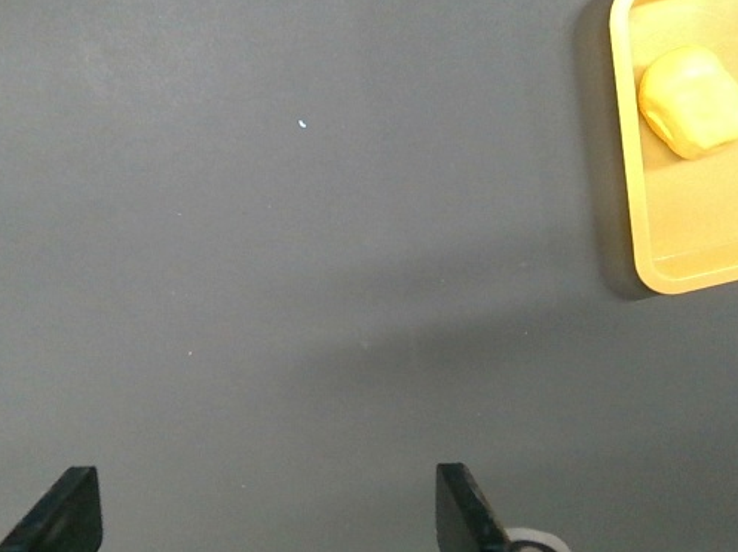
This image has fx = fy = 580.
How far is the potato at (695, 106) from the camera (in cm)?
45.3
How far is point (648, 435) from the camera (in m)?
0.557
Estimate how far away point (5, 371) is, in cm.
52.6
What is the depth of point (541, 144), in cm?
48.8
